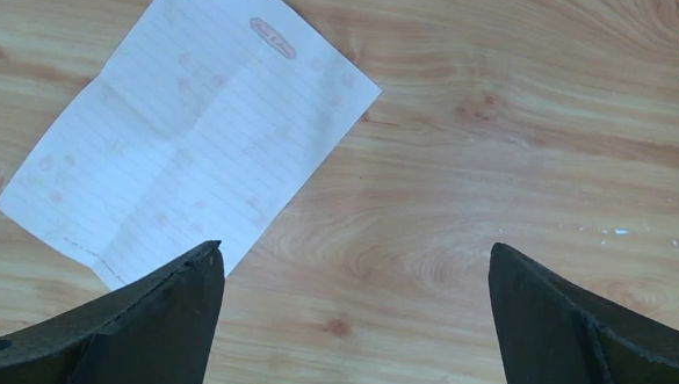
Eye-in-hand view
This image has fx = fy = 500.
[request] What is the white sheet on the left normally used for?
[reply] It is normally used for writing on.
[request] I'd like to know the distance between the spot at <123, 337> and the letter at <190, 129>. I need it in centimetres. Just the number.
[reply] 24.4
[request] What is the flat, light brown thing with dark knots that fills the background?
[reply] It is a wood-grain surface, such as a tabletop or floor.
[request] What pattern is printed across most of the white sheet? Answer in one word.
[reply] Lines
